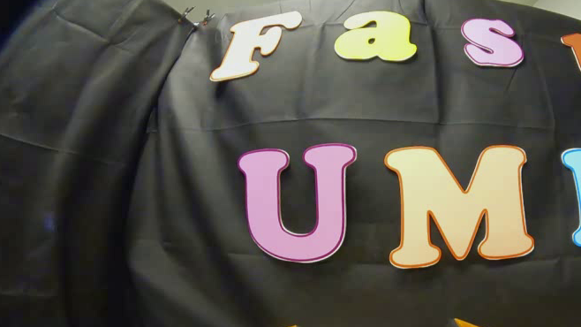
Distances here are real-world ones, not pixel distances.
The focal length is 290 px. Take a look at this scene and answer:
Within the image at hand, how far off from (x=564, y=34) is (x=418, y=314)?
3.592 ft

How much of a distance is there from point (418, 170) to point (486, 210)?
0.187 meters

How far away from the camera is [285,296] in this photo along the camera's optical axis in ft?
1.993

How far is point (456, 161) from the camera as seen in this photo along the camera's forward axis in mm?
554

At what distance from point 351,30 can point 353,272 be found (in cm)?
79.4

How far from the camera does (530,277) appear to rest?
0.390 metres

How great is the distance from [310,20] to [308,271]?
2.990 ft

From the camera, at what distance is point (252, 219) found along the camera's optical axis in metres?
0.693

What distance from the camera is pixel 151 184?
850mm

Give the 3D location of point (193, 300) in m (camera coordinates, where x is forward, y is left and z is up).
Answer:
(0.693, 0.307, -0.416)

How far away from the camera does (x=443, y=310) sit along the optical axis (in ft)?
1.507

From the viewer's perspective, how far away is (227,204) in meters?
0.736

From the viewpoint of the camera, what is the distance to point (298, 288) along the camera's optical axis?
0.602m

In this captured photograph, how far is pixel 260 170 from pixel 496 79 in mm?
686

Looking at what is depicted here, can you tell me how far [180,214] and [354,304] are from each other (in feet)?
1.811

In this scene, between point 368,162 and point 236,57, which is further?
point 236,57

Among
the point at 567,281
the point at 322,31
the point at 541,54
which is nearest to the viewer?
the point at 567,281

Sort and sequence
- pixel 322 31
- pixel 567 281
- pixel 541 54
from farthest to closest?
1. pixel 322 31
2. pixel 541 54
3. pixel 567 281

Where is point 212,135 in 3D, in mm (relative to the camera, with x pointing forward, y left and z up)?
(834, 239, 98)

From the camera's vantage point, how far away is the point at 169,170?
2.739 ft

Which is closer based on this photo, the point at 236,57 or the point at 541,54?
the point at 541,54

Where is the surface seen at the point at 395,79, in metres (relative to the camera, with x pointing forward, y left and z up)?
(0.685, -0.259, 0.262)

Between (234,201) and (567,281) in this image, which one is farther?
(234,201)
